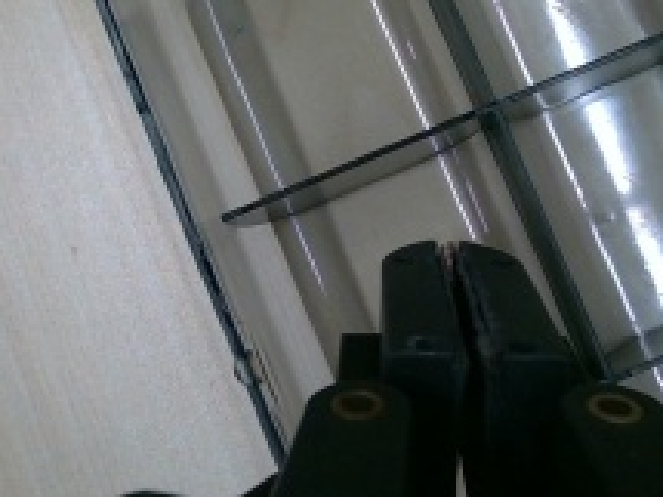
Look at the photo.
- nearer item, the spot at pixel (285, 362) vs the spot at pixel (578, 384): spot at pixel (578, 384)
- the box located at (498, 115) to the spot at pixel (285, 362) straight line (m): 0.075
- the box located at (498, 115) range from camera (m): 0.142
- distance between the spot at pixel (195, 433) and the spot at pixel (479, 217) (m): 0.085
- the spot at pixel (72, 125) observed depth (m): 0.169
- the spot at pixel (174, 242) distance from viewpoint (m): 0.165
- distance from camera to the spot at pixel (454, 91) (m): 0.157
